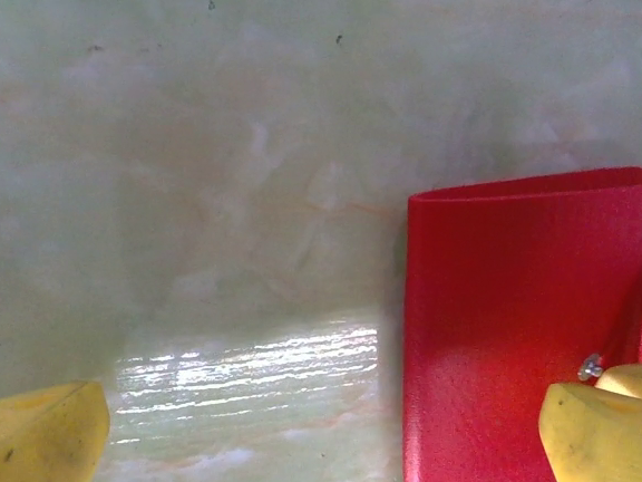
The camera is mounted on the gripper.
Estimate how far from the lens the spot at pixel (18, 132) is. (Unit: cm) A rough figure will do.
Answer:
roughly 8 cm
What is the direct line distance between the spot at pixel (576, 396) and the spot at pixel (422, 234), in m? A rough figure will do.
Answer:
roughly 0.04 m
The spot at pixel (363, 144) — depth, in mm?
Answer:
roughly 106 mm
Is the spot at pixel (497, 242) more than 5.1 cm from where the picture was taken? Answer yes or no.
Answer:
yes
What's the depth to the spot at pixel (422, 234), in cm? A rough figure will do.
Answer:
roughly 10 cm
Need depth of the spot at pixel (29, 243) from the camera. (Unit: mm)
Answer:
roughly 89 mm
